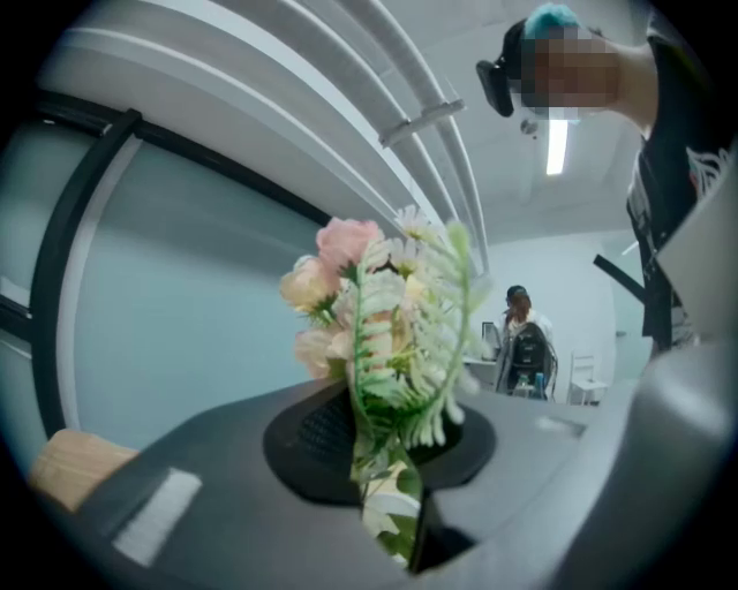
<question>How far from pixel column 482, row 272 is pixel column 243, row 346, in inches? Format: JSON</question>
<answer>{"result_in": 114.8}</answer>
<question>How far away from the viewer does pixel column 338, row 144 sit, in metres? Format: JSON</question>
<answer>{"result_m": 0.740}</answer>
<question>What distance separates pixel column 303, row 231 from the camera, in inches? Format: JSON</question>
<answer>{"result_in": 38.5}</answer>
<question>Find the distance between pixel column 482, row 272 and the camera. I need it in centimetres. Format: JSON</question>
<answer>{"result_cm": 240.3}</answer>
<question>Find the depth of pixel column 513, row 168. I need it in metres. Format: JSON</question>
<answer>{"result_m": 1.553}</answer>
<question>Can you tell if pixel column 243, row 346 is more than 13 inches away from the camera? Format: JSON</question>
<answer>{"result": true}</answer>
